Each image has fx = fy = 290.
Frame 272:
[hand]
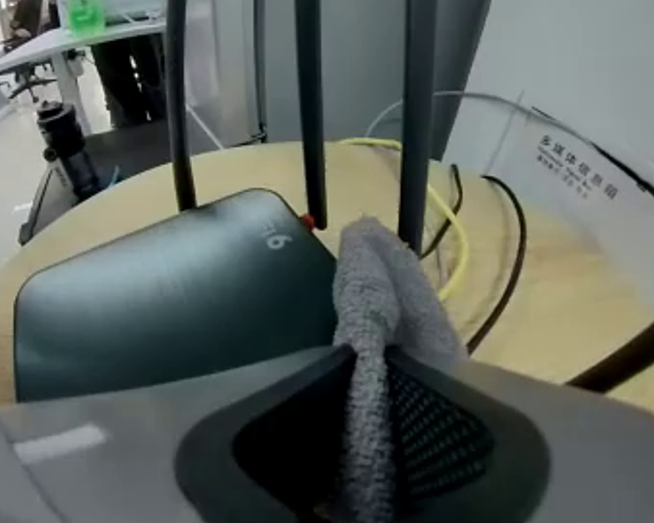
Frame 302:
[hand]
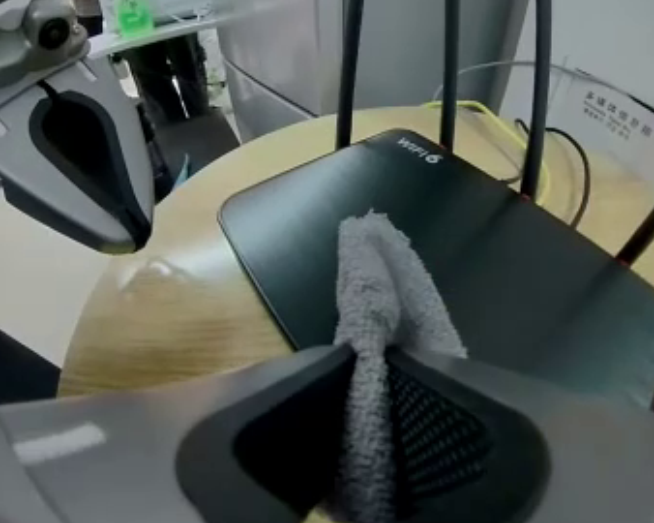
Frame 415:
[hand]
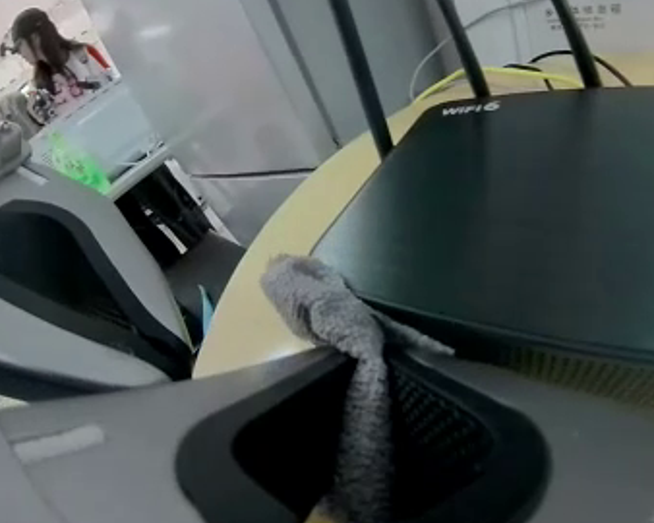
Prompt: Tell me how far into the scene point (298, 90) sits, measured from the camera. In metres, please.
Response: 0.310

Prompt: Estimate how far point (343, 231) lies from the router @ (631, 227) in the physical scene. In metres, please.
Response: 0.113

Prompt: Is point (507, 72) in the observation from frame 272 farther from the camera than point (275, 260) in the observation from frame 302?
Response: Yes.

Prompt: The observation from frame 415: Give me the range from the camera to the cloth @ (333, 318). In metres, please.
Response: 0.113

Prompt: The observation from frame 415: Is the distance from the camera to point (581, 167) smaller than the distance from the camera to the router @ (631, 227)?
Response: No.

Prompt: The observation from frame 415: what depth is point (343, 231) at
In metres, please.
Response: 0.133

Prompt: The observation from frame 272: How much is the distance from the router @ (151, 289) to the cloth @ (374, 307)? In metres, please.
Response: 0.109

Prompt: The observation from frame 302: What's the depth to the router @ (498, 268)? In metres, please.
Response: 0.138

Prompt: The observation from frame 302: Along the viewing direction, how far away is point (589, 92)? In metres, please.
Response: 0.249

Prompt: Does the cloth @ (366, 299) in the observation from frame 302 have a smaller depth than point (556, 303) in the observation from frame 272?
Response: Yes.

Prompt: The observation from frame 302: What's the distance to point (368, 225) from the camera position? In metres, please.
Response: 0.134

